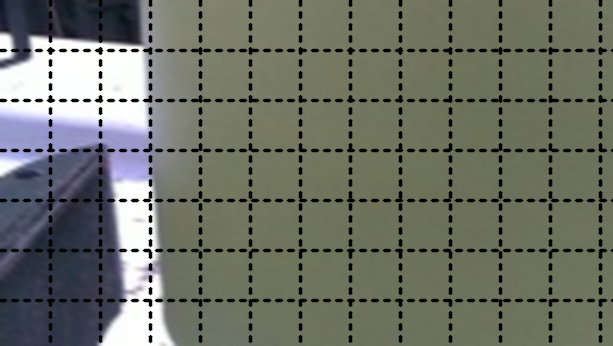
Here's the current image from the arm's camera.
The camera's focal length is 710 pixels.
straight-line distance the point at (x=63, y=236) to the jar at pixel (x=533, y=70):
0.056 metres.
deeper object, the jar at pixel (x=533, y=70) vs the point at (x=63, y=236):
The point at (x=63, y=236).
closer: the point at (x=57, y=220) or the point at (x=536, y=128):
The point at (x=536, y=128).
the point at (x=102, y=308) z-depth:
0.090 metres.
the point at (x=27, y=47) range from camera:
0.496 metres.
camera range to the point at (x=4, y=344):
0.068 metres.
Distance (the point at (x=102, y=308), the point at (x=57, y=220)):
0.017 metres.
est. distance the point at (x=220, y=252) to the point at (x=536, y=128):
0.022 metres.
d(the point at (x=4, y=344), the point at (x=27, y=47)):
0.469 metres.
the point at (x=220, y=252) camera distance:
0.048 metres.
